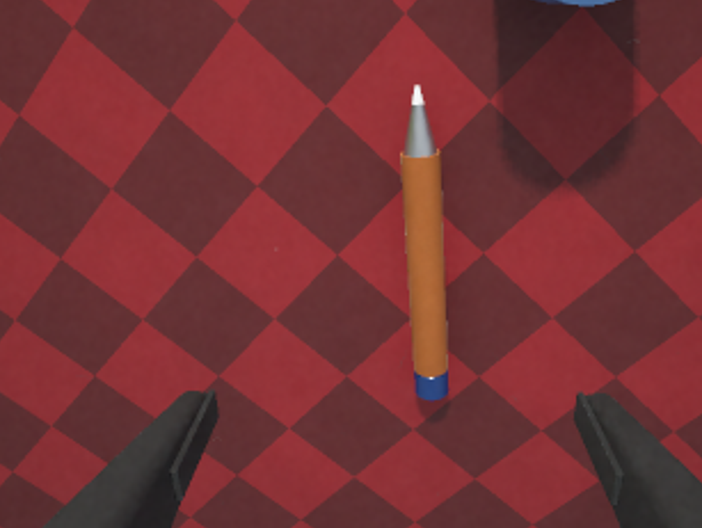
Input: which of the marker at x=424, y=252 and the spot at x=481, y=488 does the camera see from farther away
Return JSON.
Output: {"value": "spot at x=481, y=488"}
Input: Give the depth of the spot at x=99, y=264 relative to the camera. Give it in cm. Return JSON.
Output: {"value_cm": 25.7}
Input: What's the camera's distance to the spot at x=92, y=414? Give it in cm. Return JSON.
Output: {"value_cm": 28.9}
Input: Let me know the depth of the spot at x=289, y=229. Give it in cm. Return JSON.
Output: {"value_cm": 24.2}
Input: If I'm looking through this camera, how far away is the spot at x=467, y=435? Give it in cm. Return JSON.
Output: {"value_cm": 27.1}
